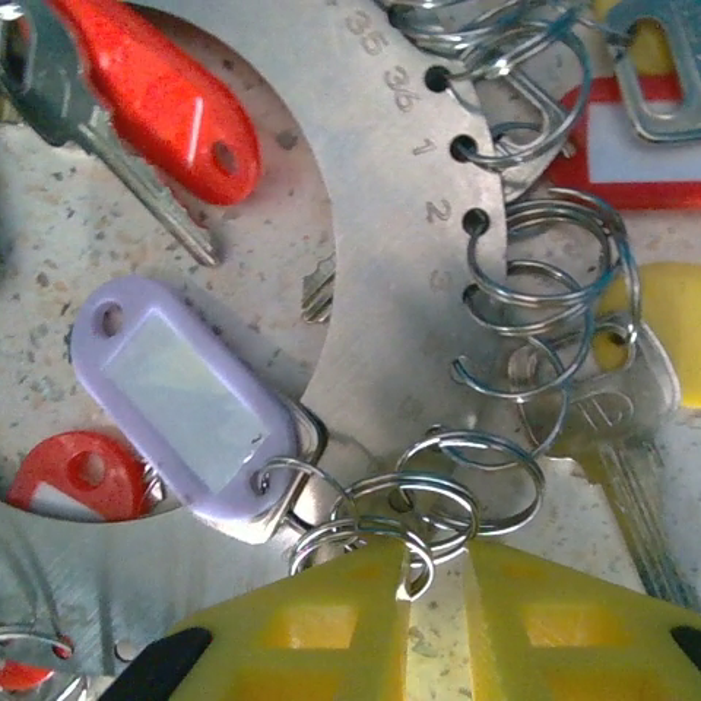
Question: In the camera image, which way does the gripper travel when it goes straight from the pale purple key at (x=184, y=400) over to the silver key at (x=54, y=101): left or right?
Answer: Left

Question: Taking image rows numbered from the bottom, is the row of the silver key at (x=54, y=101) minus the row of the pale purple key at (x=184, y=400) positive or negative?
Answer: Positive

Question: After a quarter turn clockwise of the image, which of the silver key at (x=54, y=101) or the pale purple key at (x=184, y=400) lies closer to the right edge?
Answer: The silver key

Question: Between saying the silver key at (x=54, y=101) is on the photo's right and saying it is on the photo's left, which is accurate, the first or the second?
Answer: The second

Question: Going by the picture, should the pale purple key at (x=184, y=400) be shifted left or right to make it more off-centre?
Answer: Left

